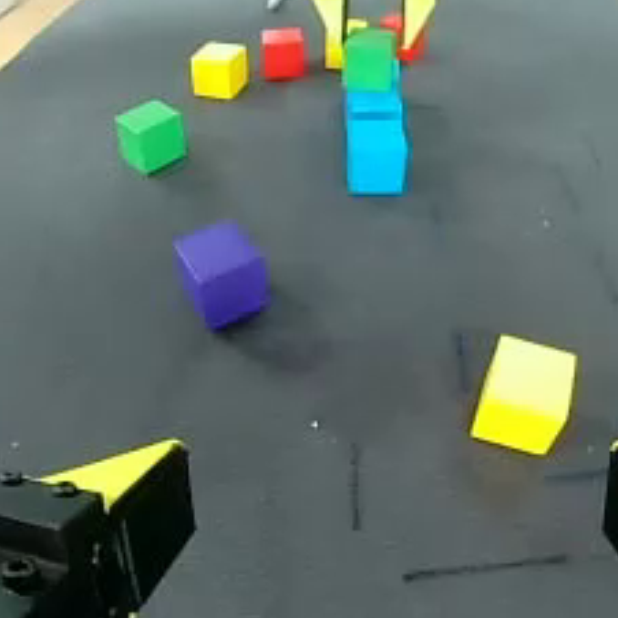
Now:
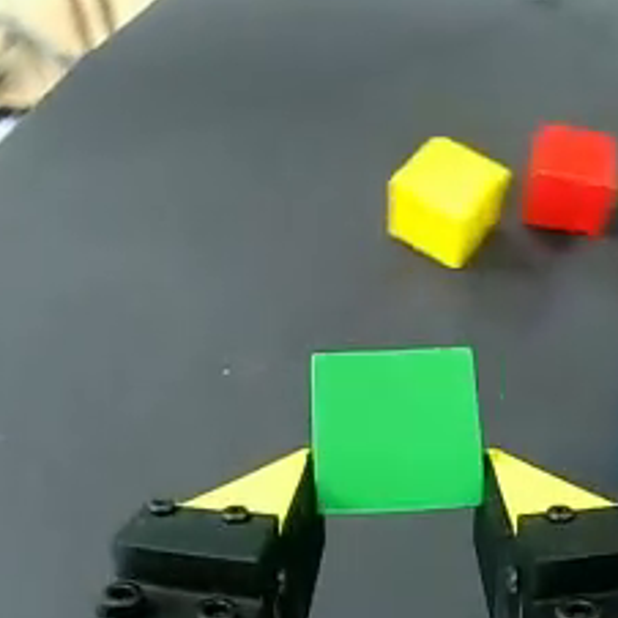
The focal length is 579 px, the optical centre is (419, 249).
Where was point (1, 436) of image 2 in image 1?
out of view
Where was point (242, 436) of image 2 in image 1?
[135, 174]
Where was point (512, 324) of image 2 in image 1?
[263, 113]
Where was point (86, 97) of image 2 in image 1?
[3, 92]
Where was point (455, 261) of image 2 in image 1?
[228, 96]
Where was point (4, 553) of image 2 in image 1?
[3, 262]
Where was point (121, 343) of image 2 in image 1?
[62, 164]
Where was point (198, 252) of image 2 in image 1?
[95, 126]
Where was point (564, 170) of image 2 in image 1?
[275, 45]
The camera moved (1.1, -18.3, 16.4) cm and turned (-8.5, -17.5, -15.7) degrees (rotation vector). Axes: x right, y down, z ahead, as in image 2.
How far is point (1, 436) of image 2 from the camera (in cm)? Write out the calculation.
In image 1: out of view, so can't triangulate
Depth by eye ~ 15.8 cm
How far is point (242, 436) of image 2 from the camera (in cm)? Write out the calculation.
In image 1: (135, 174)
Lens distortion: too large to triangulate
Depth by eye ~ 17.0 cm
